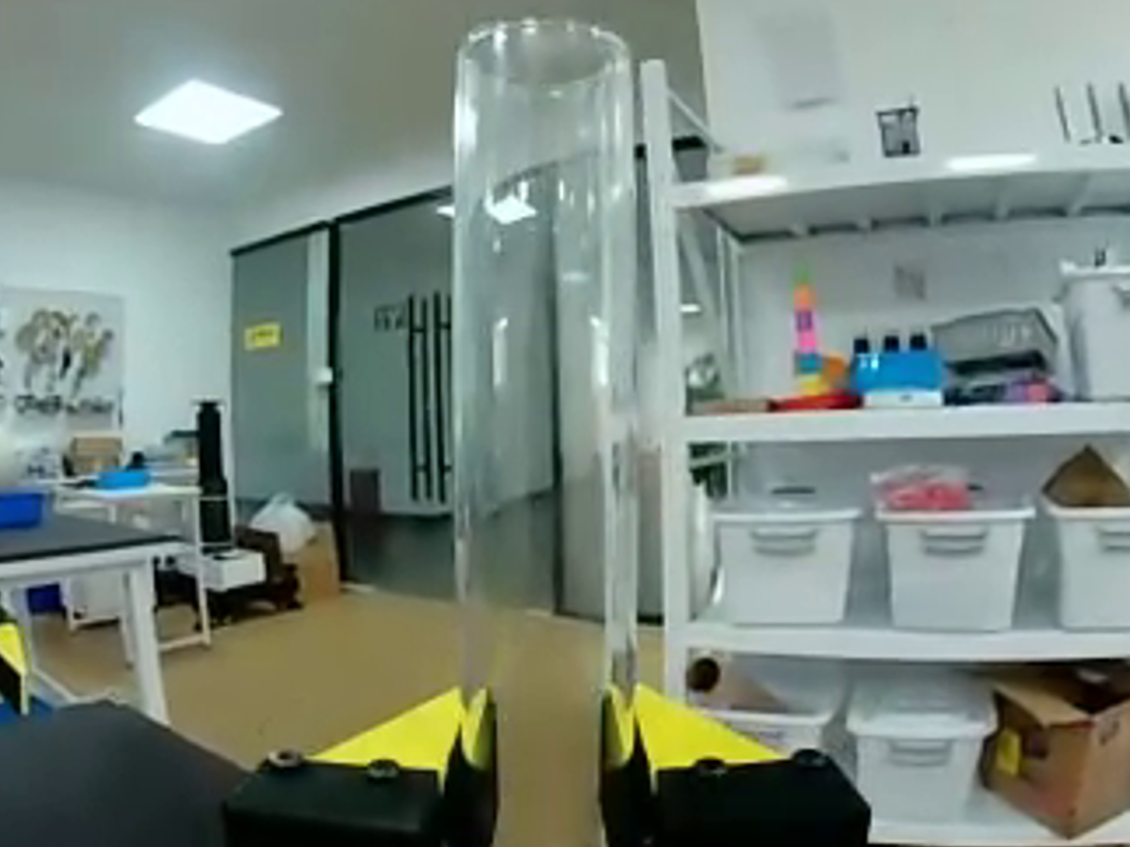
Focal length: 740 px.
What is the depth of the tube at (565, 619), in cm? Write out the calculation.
Real size ≈ 2.3 cm
Endpoints: (463, 619), (631, 619)
Apparent size = 631 − 463 = 168 px
Depth = focal length × real size ÷ apparent size = 740 × 2.3 ÷ 168 = 10.1 cm
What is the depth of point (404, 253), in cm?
407.1
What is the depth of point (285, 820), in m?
0.070
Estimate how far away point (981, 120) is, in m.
1.547
